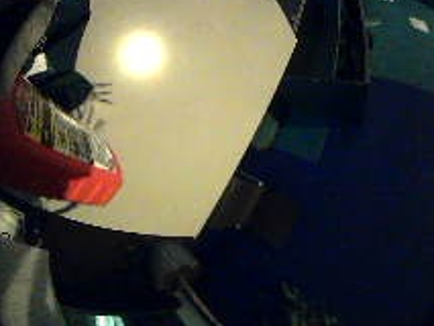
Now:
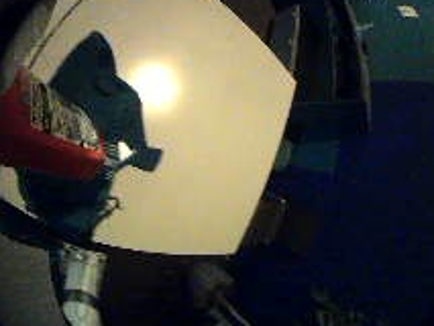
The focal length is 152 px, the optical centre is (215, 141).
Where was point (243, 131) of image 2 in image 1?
[224, 68]
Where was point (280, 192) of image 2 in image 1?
[256, 174]
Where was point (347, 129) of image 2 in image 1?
[339, 117]
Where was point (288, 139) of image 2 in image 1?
[273, 118]
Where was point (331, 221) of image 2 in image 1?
[309, 212]
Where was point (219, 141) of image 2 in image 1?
[186, 70]
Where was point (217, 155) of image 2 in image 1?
[180, 90]
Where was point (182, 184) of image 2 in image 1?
[119, 121]
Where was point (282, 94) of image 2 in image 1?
[279, 47]
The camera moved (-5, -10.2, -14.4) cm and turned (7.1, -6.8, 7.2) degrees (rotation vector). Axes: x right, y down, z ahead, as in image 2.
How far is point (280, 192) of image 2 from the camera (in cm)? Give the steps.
Same point in image 1: (256, 174)
Lens distortion: too large to triangulate
Depth by eye ≈ 148.2 cm
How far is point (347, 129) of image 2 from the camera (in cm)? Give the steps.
Same point in image 1: (339, 117)
Lens distortion: too large to triangulate
Depth by eye ≈ 101.9 cm
